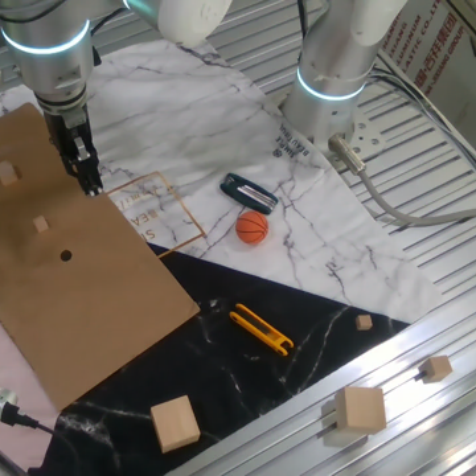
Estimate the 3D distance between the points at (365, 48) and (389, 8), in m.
0.08
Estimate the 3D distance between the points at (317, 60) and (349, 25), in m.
0.10
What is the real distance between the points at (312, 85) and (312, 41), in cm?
8.1
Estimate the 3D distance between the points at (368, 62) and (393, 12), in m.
0.11
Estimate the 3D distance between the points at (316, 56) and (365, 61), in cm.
8.0
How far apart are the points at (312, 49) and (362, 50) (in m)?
0.09
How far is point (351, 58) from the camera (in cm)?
99.6
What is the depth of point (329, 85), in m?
1.05
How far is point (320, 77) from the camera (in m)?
1.05
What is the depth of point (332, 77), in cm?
103.7
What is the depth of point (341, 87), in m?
1.06
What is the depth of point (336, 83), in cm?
104.8
